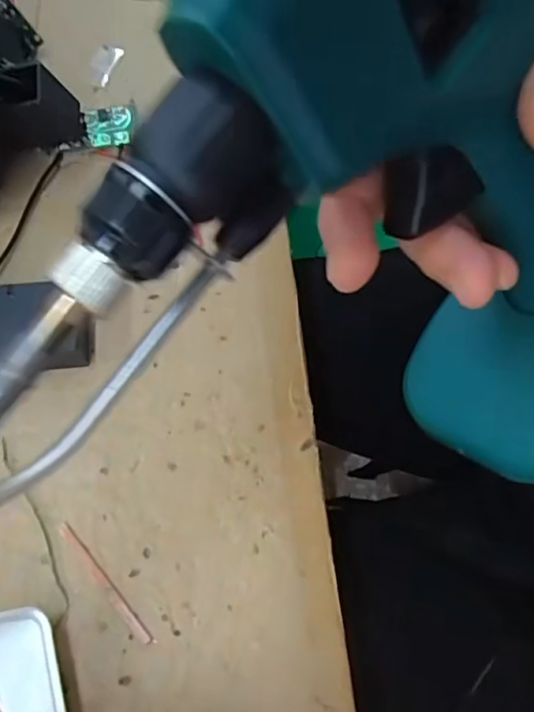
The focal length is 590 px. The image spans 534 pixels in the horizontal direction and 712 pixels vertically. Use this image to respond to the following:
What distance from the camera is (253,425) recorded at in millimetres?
212

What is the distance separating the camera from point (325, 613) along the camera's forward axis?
18.8 centimetres

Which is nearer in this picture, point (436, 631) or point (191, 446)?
point (191, 446)

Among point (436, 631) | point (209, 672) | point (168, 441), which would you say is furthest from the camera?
point (436, 631)

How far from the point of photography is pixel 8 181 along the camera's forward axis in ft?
0.81

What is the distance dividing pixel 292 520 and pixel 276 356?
0.196ft

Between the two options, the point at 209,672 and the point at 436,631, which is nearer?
the point at 209,672

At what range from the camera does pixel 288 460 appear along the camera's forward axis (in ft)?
0.68

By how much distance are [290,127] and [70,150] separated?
0.18m

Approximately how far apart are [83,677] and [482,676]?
10.29 inches

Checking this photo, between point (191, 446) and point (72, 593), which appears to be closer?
point (72, 593)

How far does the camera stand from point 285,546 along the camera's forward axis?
19.5 centimetres

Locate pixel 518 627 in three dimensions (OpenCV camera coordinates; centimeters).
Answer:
(13.8, 15.0, 32.9)

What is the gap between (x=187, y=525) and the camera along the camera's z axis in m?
0.20

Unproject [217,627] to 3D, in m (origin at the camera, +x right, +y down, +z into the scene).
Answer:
(-0.016, 0.086, 0.184)

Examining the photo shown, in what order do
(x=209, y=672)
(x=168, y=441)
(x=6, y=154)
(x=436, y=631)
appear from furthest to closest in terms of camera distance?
(x=436, y=631)
(x=6, y=154)
(x=168, y=441)
(x=209, y=672)

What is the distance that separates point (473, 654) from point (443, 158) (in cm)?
30.8

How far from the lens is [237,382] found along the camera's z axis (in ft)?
0.71

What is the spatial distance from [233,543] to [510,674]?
0.24 metres

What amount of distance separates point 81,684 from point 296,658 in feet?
0.22

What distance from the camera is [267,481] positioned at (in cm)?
20.4

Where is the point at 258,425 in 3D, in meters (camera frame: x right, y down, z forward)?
(-0.003, 0.025, 0.212)

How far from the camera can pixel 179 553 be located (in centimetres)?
19.3
